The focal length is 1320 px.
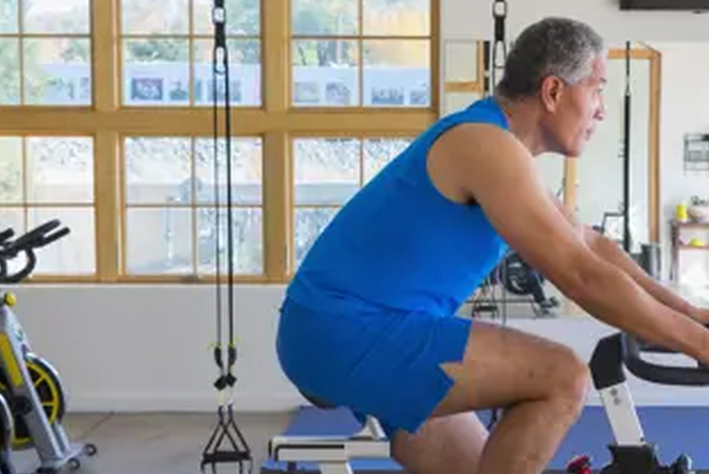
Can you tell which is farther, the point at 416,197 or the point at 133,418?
the point at 133,418

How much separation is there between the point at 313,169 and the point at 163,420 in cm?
167

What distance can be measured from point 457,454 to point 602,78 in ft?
2.94

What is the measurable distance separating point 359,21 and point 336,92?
0.42 metres

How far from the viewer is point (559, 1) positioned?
7.39m

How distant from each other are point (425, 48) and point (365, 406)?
17.0ft

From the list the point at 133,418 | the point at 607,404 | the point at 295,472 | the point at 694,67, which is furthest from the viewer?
the point at 694,67

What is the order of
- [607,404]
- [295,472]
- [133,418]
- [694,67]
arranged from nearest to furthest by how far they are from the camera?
1. [607,404]
2. [295,472]
3. [133,418]
4. [694,67]

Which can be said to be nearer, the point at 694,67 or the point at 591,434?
the point at 591,434

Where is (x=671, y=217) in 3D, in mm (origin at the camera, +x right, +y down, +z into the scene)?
(2899, -183, 11946)

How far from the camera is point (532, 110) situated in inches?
111

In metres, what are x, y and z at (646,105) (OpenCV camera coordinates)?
(2.18, -0.98, 9.79)

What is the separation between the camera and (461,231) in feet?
9.07

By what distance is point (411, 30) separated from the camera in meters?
7.71

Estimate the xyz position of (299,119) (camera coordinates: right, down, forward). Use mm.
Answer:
(-307, -671, 7723)

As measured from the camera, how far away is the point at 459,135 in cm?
269

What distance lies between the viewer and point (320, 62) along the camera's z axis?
7.78 m

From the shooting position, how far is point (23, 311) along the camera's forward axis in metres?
7.80

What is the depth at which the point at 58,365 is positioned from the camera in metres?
7.80

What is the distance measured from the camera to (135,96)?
785 centimetres

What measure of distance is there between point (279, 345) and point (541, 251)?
66 centimetres

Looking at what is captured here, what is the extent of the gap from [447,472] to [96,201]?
17.2ft

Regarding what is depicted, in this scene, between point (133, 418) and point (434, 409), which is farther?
point (133, 418)
